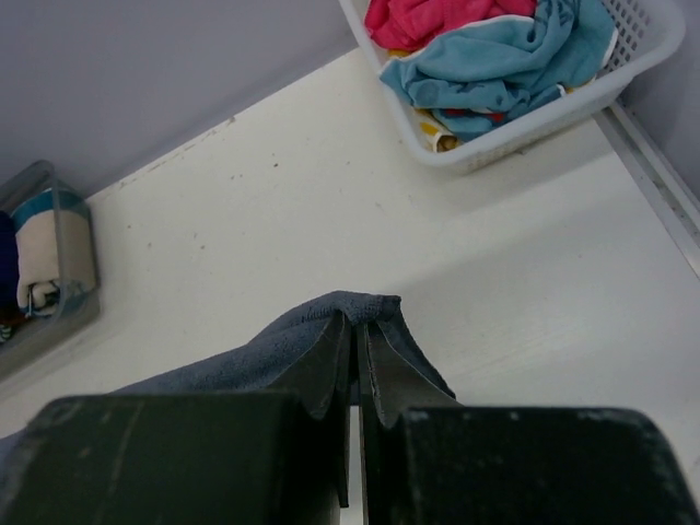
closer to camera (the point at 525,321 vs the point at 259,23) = the point at 525,321
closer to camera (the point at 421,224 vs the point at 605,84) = the point at 605,84
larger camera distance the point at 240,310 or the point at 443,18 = the point at 240,310
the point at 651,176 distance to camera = 45 centimeters
